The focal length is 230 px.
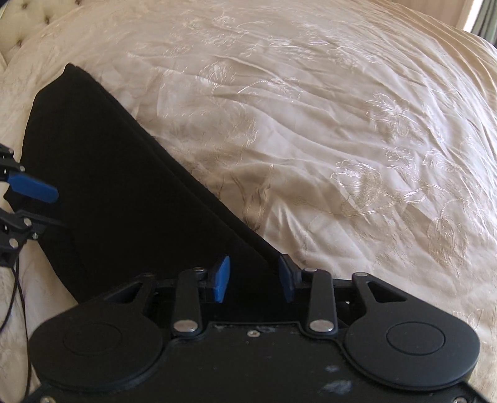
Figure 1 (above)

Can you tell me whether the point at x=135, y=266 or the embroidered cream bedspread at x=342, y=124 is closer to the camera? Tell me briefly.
I'd say the point at x=135, y=266.
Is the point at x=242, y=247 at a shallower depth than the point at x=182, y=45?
yes
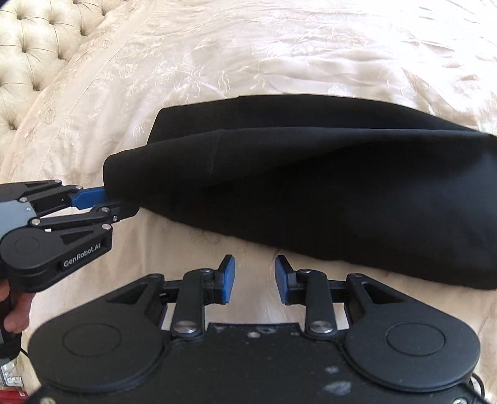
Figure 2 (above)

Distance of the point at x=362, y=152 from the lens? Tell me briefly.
6.5 in from the camera.
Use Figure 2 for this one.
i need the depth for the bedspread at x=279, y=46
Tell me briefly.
Approximately 10.7 in.
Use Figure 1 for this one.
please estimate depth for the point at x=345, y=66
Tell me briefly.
Somewhere near 10.7 in.
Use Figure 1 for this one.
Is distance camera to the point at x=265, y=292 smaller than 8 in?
yes
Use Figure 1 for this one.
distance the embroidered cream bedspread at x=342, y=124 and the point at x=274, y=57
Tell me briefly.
About 5.8 in.
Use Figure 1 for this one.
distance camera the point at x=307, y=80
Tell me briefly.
I'd estimate 10.0 in.
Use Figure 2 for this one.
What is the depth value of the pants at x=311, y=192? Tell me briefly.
Roughly 6.7 in.
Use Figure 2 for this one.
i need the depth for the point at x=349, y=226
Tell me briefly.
It's 6.1 in away.
